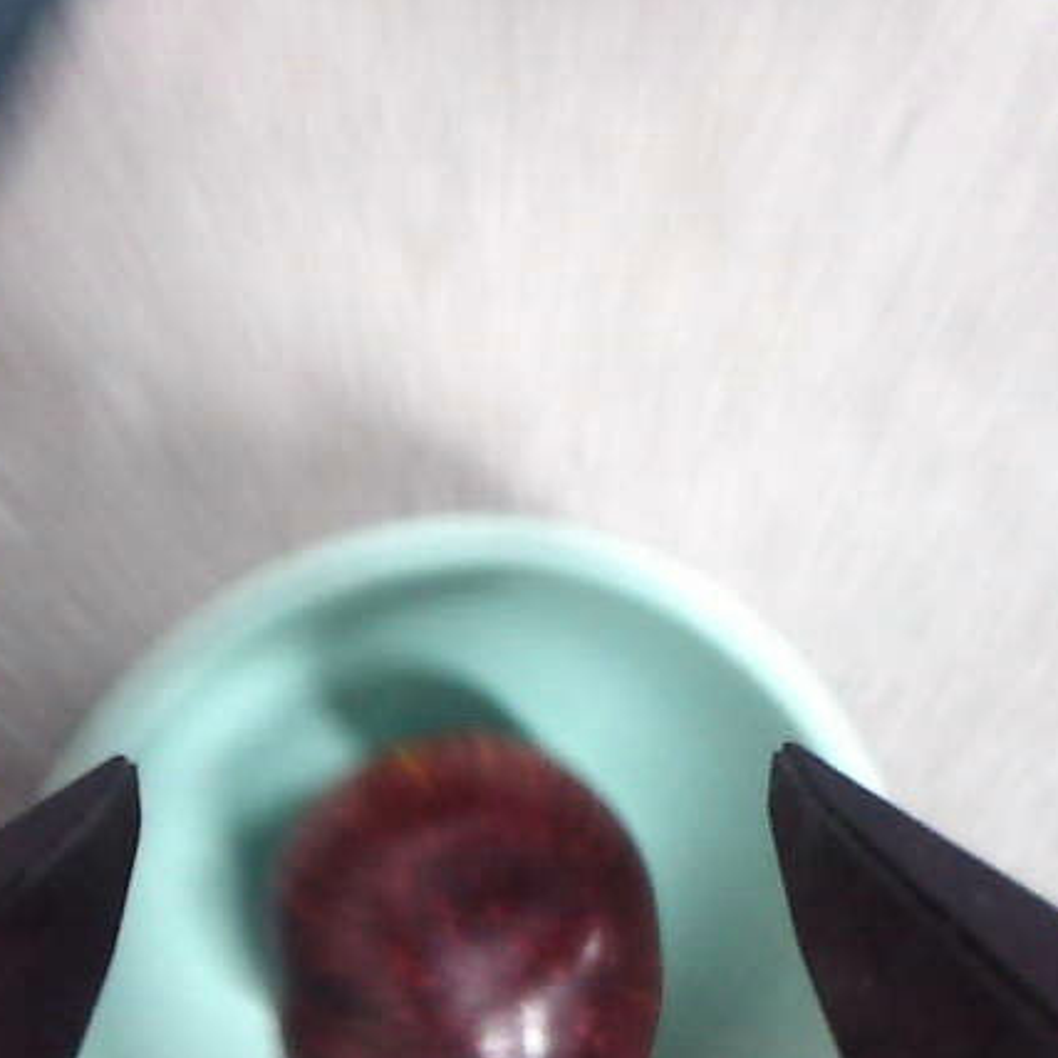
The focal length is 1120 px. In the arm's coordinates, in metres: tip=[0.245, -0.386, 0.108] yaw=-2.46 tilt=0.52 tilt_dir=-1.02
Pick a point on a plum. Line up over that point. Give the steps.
Plum: at (472, 932)
Where the gripper would land: (447, 761)
Error right in the picture ≈ 0.002 m
Error up in the picture ≈ -0.021 m
Picture right, in the arm's axes = (cos(yaw), sin(yaw)) = (cos(-2.46), sin(-2.46)) = (-0.777, -0.630)
Picture up, in the arm's axes = (-sin(yaw), cos(yaw)) = (0.630, -0.777)
Move = error right × picture right + error up × picture up = 0.002 × (-0.777, -0.630) + (-0.021) × (0.630, -0.777) = (-0.015, 0.015) m
Target = tip + move = (0.245, -0.386) + (-0.015, 0.015) = (0.230, -0.371) m
Length of the move = √((-0.015)² + 0.015²) = 0.021 m
Lined up to begin with (within 0.02 m)? 0.021 ≥ 0.02, so no
